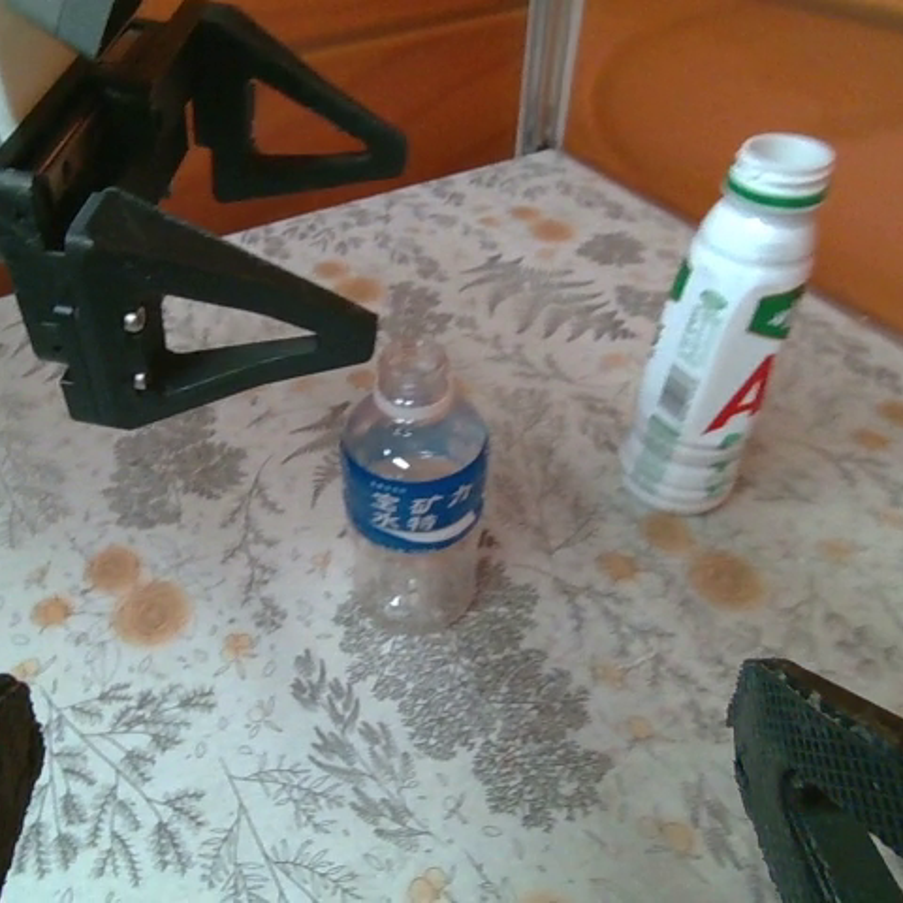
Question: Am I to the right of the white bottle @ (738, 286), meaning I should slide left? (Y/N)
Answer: N

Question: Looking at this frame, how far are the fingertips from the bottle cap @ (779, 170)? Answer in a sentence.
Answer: The straight-line distance between the gripper tips and the bottle cap @ (779, 170) is 0.298 metres.

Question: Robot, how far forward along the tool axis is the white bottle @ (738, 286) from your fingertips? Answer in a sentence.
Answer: In the pointing direction, the distance still to close between the jaws and the white bottle @ (738, 286) is 0.248 metres.

